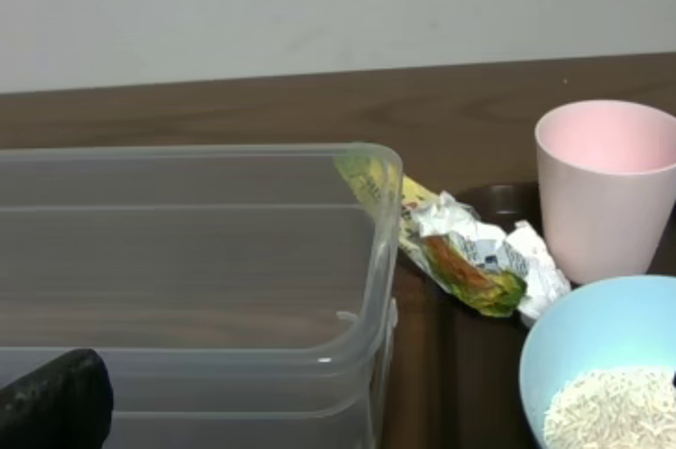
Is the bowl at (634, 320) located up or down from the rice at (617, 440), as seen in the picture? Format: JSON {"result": "up"}
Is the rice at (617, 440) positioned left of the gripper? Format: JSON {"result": false}
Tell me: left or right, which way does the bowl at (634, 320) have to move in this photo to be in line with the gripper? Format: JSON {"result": "left"}
